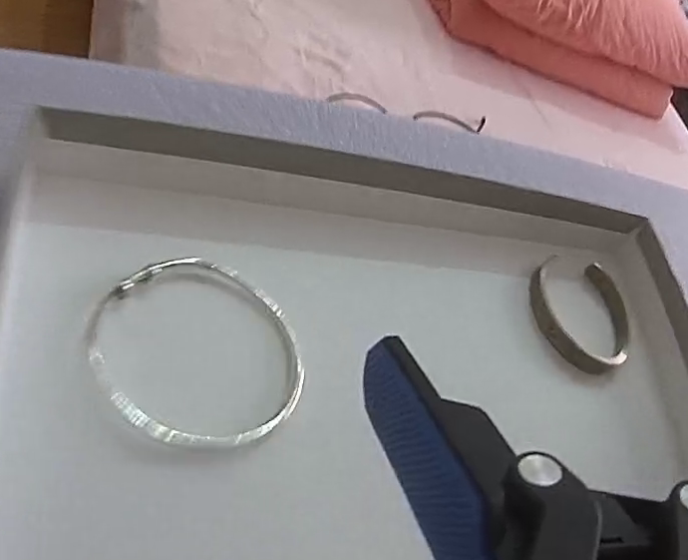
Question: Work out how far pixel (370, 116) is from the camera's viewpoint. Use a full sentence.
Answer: Pixel (370, 116) is at a depth of 31.9 centimetres.

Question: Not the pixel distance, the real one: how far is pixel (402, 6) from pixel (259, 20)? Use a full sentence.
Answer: The distance from pixel (402, 6) to pixel (259, 20) is 35.5 centimetres.

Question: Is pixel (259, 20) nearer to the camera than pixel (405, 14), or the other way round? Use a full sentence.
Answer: Looking at pixel (405, 14) and pixel (259, 20), the camera sits closer to pixel (259, 20).

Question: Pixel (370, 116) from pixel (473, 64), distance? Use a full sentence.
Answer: Pixel (370, 116) and pixel (473, 64) sit about 84.3 centimetres from each other.

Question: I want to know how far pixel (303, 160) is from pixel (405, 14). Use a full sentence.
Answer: Taking depth into account, pixel (303, 160) and pixel (405, 14) are 94.4 centimetres apart.

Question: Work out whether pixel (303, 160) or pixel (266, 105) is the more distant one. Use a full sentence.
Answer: In terms of distance to the camera, between pixel (303, 160) and pixel (266, 105) the larger belongs to pixel (266, 105).

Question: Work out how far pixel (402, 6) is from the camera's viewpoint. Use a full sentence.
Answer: The distance between the lens and pixel (402, 6) is 108.1 centimetres.

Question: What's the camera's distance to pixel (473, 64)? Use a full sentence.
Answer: In camera coordinates, pixel (473, 64) has a depth of 107.2 centimetres.

